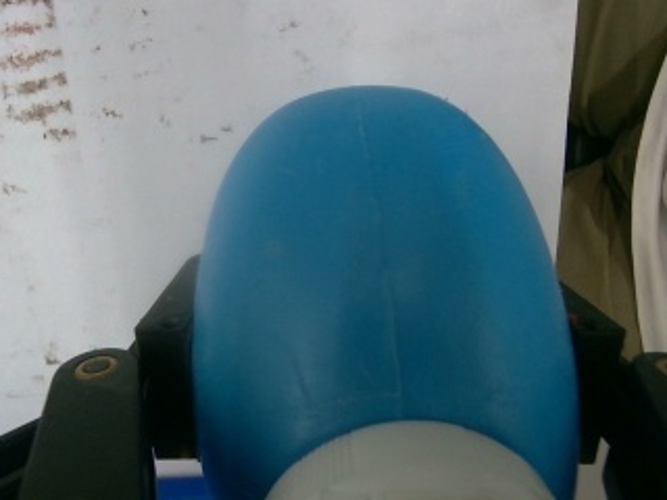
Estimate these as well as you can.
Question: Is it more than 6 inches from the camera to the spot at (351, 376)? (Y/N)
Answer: N

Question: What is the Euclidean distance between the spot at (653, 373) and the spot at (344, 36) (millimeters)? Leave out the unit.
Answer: 175

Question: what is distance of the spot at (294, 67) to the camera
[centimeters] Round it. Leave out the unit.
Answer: 20

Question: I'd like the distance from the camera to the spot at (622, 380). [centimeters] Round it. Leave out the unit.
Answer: 8

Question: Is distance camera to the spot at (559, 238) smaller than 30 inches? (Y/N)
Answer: Y

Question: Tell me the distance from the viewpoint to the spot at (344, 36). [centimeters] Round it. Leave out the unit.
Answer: 20

